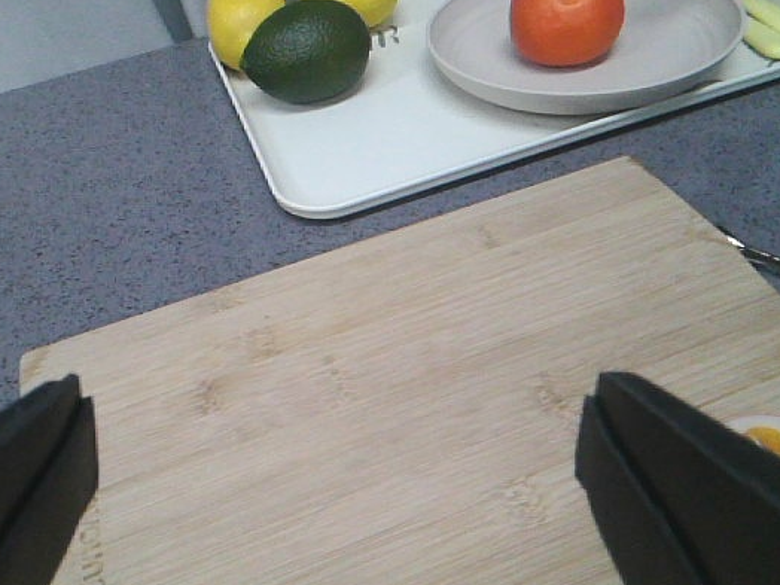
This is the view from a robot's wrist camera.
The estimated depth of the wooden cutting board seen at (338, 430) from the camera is 0.294 metres.
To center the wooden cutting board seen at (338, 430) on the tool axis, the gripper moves 0.004 metres right and 0.097 metres down.
